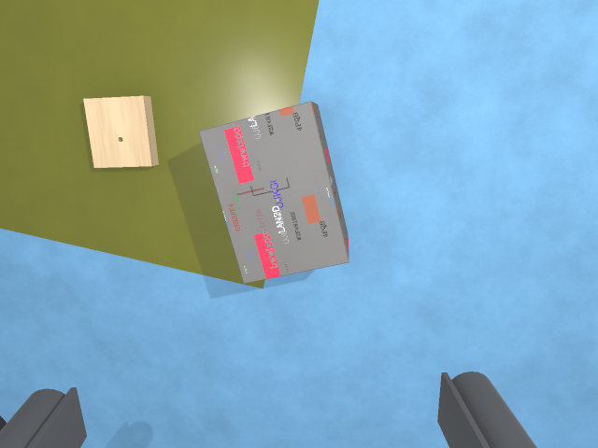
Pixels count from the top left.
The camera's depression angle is 75°.
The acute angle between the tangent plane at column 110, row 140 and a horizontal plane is 0°.
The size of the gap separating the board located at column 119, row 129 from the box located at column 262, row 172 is 3.2 inches.
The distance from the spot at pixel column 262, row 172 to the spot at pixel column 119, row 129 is 7.2 inches.
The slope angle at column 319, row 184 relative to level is 0°.
